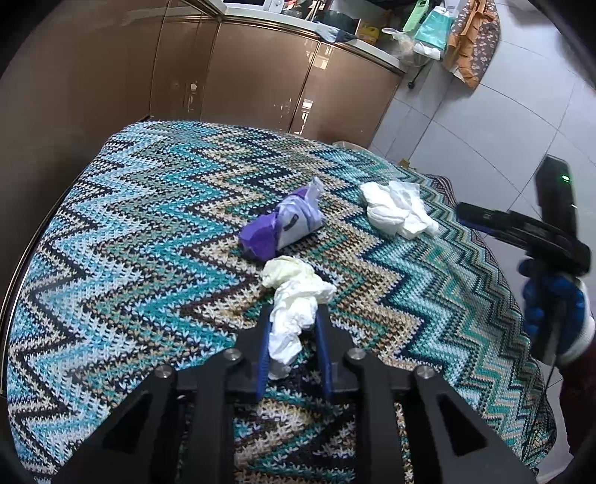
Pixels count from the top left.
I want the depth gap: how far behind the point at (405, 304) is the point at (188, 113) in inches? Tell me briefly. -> 20.6in more distance.
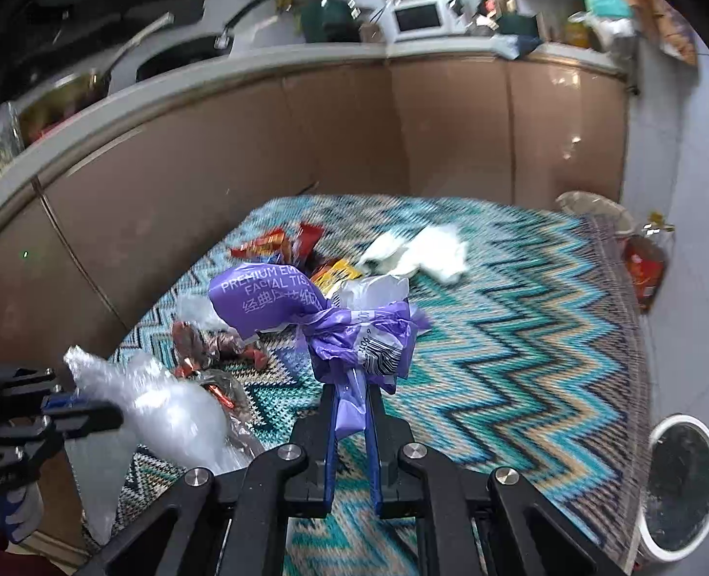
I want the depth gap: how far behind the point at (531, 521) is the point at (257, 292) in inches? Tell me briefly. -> 2.5in more distance.
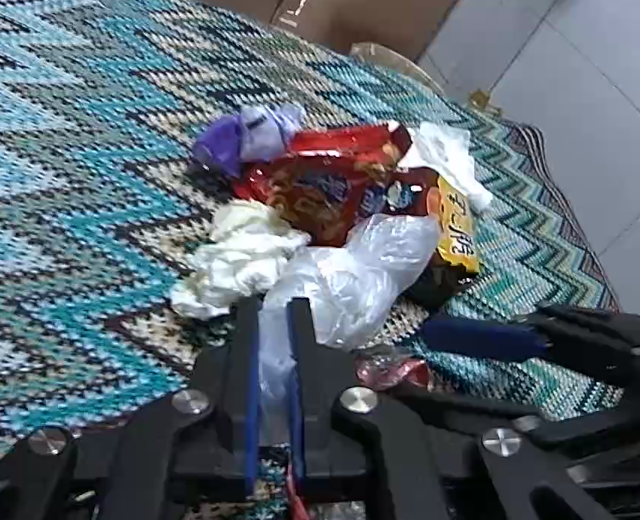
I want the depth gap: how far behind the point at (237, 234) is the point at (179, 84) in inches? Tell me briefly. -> 3.0in more distance.
